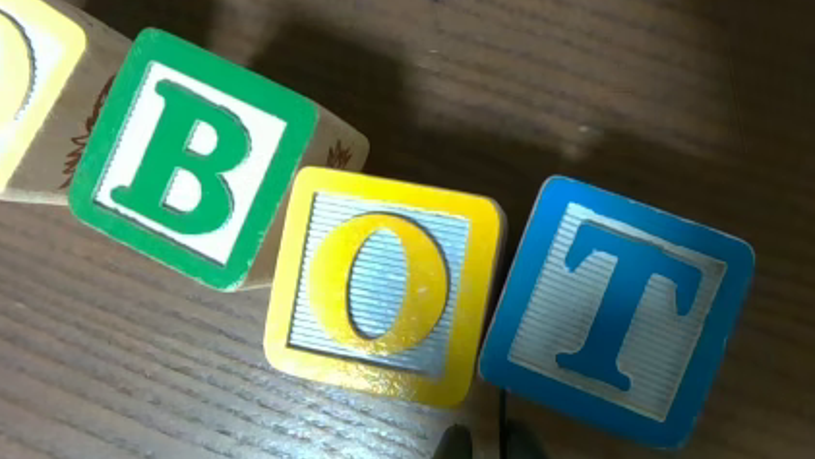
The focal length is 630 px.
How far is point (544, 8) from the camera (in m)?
0.115
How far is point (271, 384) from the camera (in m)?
0.120
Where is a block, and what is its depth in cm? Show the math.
Pixel: (624, 291)
Opposite edges: (510, 275), (723, 352)
Apparent span = sqrt((723 - 510)^2 + (352 - 275)^2) = 226 px
Real span: about 3.0 cm
Depth = focal length * real span / apparent span = 630 * 3.0 / 226 = 8.4 cm
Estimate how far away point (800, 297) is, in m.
0.111
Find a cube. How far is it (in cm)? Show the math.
Pixel: (206, 138)
Opposite edges: (167, 264), (260, 79)
Apparent span = sqrt((260 - 167)^2 + (264 - 79)^2) = 207 px
Real span: about 3.0 cm
Depth = focal length * real span / apparent span = 630 * 3.0 / 207 = 9.1 cm
